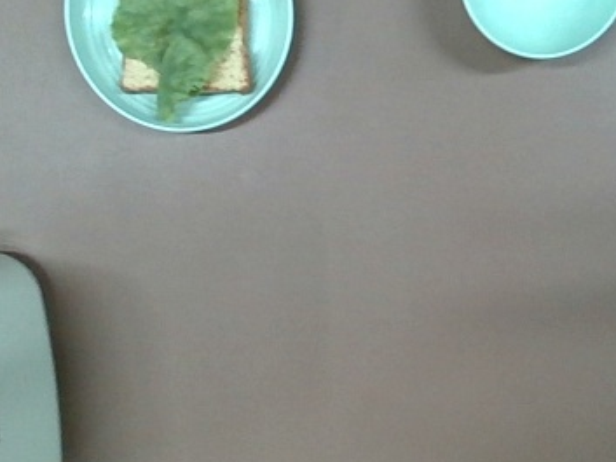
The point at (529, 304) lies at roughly 62 cm from the camera.
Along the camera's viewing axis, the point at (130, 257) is 66 cm out.
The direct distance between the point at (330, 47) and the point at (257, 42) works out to 6 cm.
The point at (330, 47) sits 61 cm from the camera.
